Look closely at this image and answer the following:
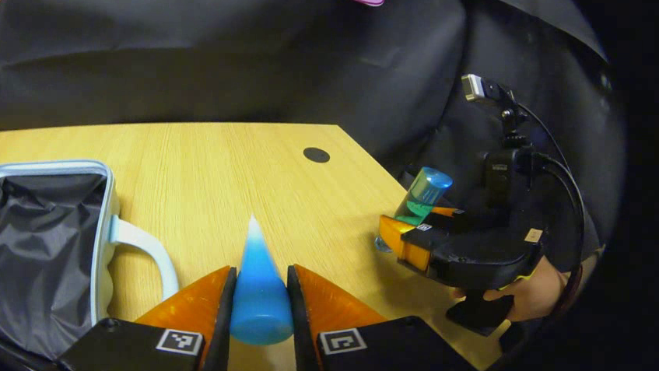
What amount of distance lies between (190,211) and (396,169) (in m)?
0.662

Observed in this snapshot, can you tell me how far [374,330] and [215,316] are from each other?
64mm

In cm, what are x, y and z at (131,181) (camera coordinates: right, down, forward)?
(-27.0, 0.1, 26.2)

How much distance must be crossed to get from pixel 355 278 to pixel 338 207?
130mm

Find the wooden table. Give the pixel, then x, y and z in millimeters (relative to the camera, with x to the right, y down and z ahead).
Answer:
(207, 174), at (-179, -16, 332)

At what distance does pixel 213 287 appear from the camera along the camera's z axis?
109 mm

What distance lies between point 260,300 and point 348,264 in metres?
0.203

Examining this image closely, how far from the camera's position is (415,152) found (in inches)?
30.07

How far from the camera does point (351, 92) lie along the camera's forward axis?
1.780ft

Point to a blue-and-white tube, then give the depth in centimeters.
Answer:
[258,282], 12.1 centimeters

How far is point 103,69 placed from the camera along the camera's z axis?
24.4 centimetres

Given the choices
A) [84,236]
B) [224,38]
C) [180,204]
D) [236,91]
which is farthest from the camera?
[236,91]

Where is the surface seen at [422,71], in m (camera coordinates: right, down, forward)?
(0.276, -0.334, 0.576)

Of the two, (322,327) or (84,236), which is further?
(84,236)

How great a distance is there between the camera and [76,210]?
0.173 m

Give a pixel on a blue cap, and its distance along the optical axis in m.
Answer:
[424, 194], 0.252 m

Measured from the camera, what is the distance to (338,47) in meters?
0.448

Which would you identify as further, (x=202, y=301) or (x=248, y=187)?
(x=248, y=187)

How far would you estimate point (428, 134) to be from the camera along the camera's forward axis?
70.9 centimetres

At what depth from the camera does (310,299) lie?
0.353 feet

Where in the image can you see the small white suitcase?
(28, 243)
